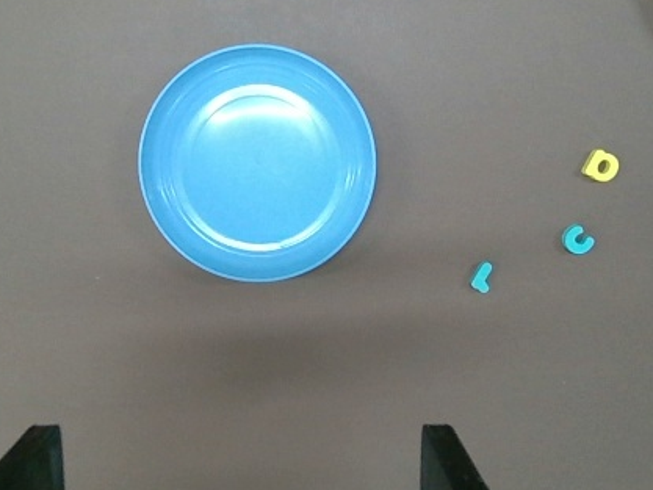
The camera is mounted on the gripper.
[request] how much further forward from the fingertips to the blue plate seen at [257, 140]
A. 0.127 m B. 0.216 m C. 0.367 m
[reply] C. 0.367 m
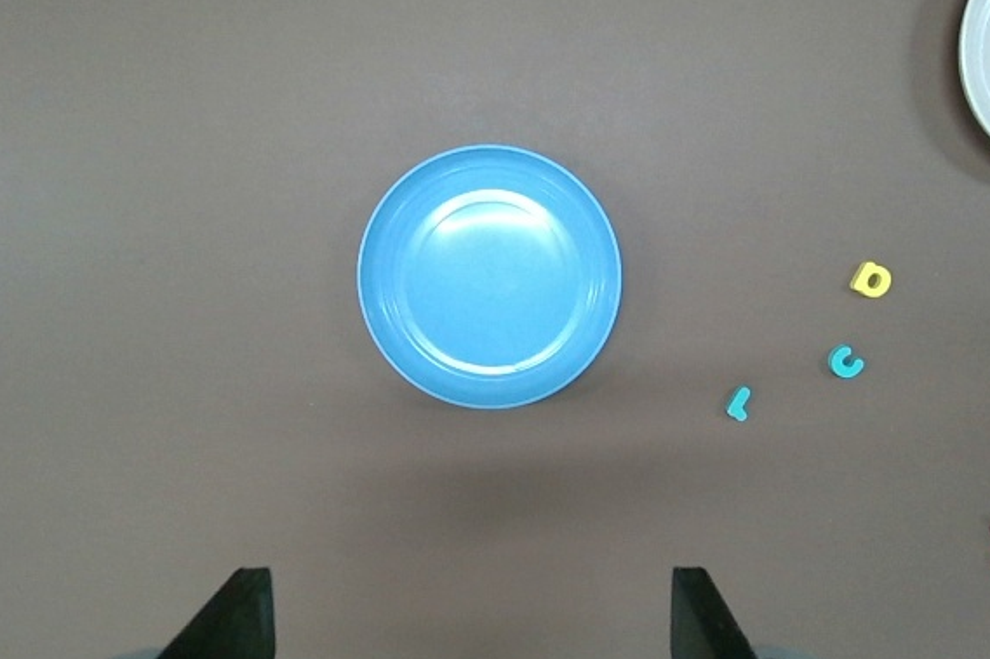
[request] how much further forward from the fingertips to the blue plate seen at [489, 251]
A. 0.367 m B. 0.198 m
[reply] A. 0.367 m
